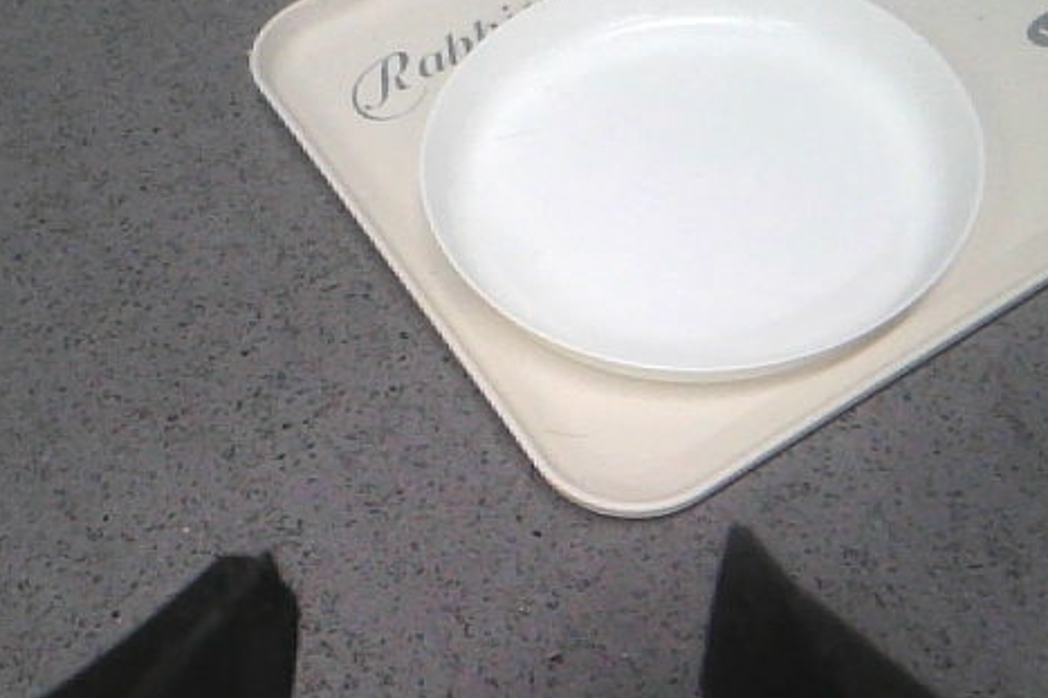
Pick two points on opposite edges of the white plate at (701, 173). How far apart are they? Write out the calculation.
True span ≈ 18.2 cm
Edges: (420, 171), (981, 171)
Span in pixels = 981 - 420 = 561 px
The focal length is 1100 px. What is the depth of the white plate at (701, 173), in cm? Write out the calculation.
Depth = focal length · true span / span in pixels = 1100 · 18.2 / 561 = 35.7 cm
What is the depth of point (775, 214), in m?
0.369
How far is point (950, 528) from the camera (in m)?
0.306
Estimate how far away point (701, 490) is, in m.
0.311
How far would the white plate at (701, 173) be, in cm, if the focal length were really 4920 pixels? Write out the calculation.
Depth = focal length · true span / span in pixels = 4920 · 18.2 / 561 = 159.6 cm
